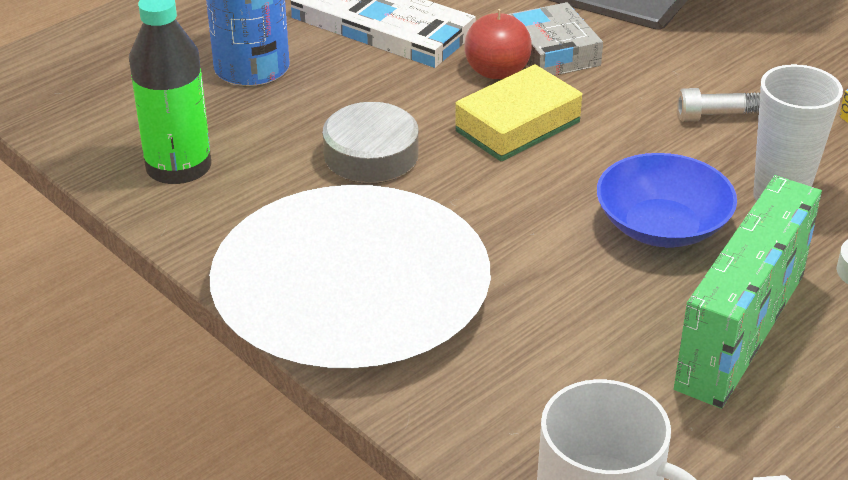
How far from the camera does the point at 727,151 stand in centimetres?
130.7

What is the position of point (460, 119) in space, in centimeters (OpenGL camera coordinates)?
(3.3, 11.0, -131.6)

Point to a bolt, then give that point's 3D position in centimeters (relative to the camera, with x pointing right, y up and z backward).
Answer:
(714, 104), at (26.8, 12.5, -132.8)

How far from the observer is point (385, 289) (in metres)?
1.154

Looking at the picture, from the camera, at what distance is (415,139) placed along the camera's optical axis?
1.270 metres

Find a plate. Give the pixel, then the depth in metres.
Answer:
(350,276), 1.167 metres

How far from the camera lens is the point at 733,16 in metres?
1.491

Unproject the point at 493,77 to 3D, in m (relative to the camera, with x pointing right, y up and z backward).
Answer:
(0.067, 0.156, -1.383)

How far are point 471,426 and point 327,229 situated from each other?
9.73 inches

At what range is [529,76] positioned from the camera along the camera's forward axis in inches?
52.86

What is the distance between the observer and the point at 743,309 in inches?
39.73

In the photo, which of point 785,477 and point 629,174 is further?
point 629,174

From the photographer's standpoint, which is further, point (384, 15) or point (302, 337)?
point (384, 15)

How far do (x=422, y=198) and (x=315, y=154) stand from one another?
137mm

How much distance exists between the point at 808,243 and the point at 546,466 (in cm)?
33.4

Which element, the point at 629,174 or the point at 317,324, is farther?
the point at 629,174

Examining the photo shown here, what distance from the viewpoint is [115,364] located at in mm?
2061

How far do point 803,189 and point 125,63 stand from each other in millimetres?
677

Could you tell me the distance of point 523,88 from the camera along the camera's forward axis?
1327 millimetres
